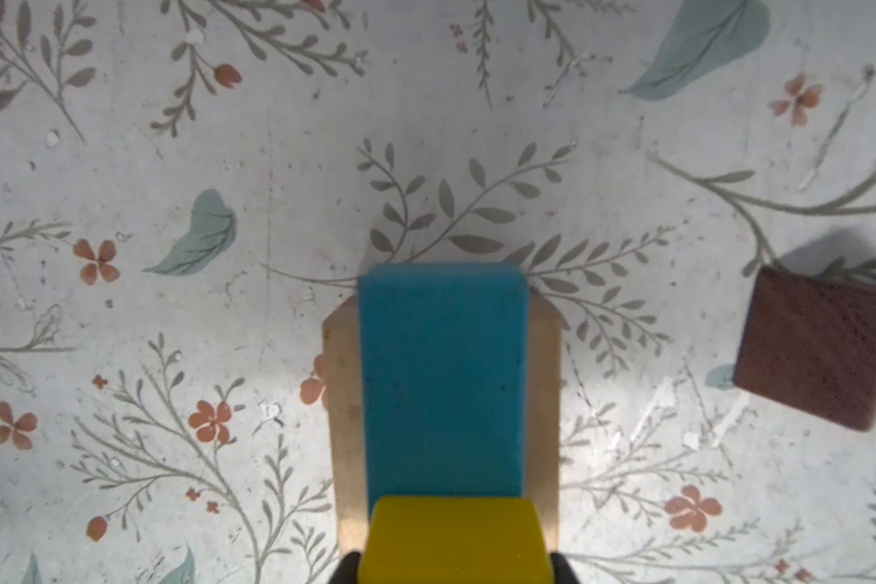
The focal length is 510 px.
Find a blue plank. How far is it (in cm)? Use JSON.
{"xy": [440, 315], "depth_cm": 8.7}
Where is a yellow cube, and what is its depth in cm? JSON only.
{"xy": [455, 574], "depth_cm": 7.5}
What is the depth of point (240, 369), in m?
0.138
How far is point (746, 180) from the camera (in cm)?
12.2
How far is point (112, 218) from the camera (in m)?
0.131
